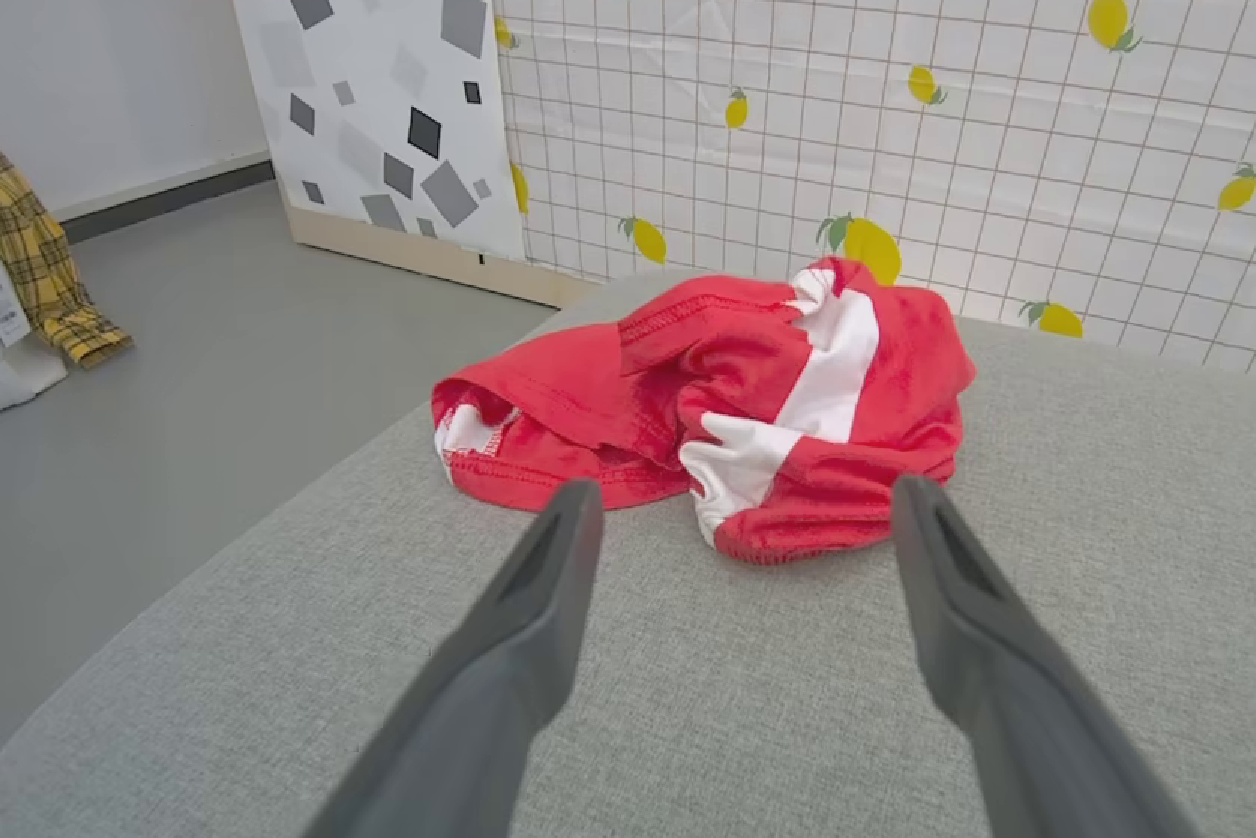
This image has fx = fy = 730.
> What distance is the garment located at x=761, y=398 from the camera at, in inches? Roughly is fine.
about 11in
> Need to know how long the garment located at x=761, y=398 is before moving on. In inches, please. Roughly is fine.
about 9in
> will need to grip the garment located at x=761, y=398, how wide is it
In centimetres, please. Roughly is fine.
about 11cm
